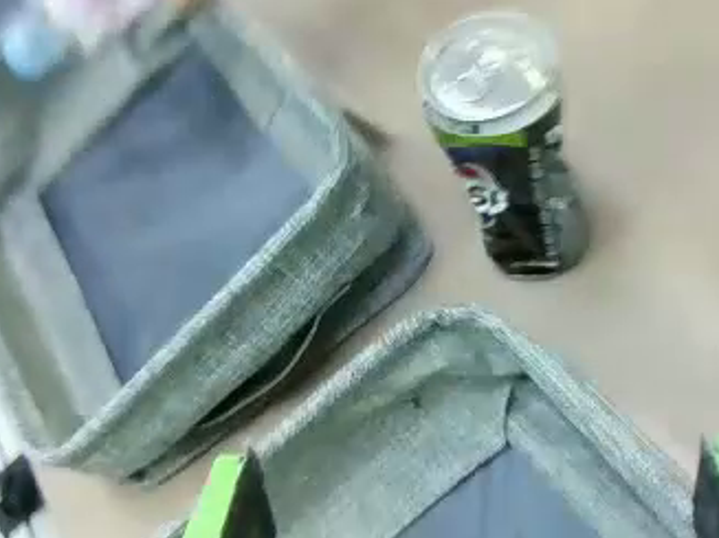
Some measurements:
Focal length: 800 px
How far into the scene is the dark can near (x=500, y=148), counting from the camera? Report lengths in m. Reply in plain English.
That's 0.300 metres.
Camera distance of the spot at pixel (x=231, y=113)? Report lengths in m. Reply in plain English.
It's roughly 0.512 metres from the lens.
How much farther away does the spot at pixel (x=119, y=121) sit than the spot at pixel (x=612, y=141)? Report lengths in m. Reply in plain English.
About 0.147 metres.
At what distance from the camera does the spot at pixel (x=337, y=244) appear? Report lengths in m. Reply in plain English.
Estimated at 0.365 metres.
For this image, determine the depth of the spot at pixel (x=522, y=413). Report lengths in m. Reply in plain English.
The depth is 0.350 metres.
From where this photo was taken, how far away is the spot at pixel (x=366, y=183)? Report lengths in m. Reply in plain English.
About 0.357 metres.
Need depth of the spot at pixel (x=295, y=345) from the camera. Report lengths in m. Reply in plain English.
0.392 metres or so.
